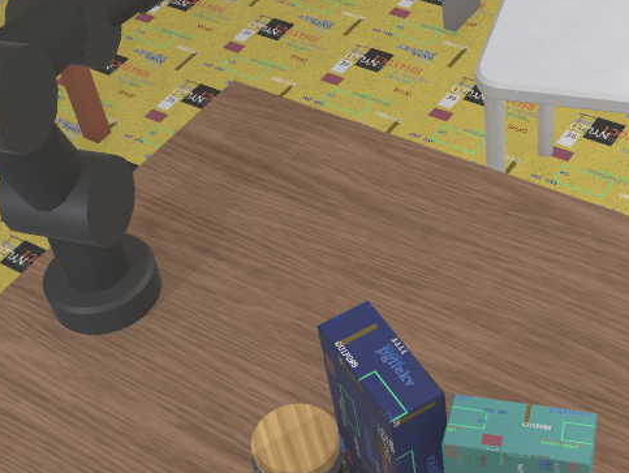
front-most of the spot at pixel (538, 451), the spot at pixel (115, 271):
the spot at pixel (538, 451)
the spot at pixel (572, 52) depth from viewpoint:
155.2 cm
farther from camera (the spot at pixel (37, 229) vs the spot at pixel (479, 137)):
the spot at pixel (479, 137)
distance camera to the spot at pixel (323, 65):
238.6 cm
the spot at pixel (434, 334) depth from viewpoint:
93.4 cm
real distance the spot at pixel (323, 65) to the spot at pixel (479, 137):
41.0 cm
